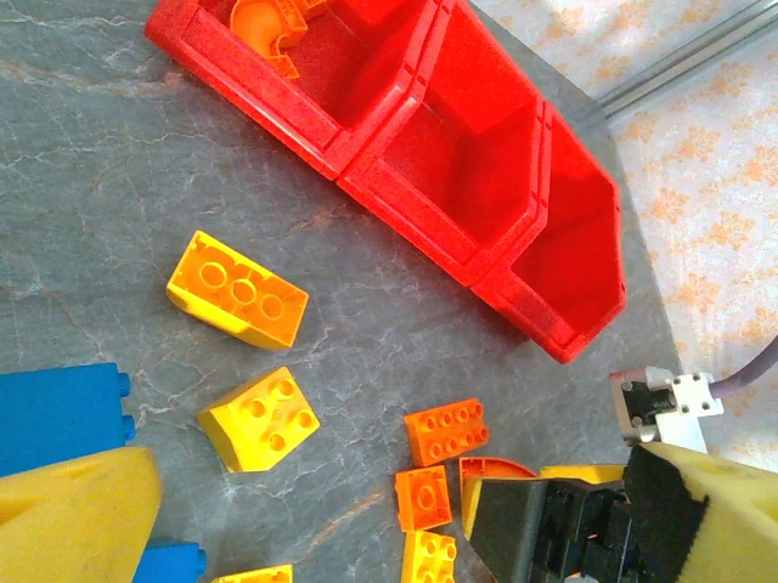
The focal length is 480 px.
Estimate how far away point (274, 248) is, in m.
0.27
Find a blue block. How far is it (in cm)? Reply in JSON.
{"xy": [61, 413], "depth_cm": 15.9}
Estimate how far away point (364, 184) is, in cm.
28.4
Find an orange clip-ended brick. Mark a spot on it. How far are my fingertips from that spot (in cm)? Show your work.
Where the fingertips would meet: pixel (389, 469), depth ~ 9.4 cm
Orange clip-ended brick: pixel (444, 431), depth ~ 30.2 cm
Forward = object depth - fingertip depth = 30.2 - 9.4 = 20.8 cm
Right of the fingertips ~ 3.8 cm
Down from the fingertips ~ 5.3 cm
Total distance = sqrt(forward**2 + right**2 + down**2) = sqrt(20.8**2 + 3.8**2 + 5.3**2) = 21.8 cm
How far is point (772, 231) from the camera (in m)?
0.62
